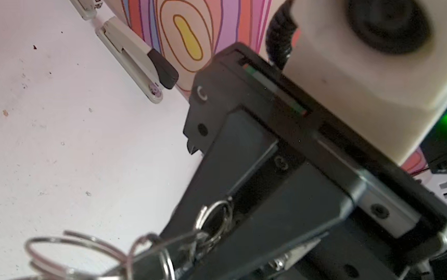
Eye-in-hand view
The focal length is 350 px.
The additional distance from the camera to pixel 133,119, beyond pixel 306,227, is 43.5 cm.
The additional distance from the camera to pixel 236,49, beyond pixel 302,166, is 2.7 cm.
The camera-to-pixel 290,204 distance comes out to 11.9 cm.
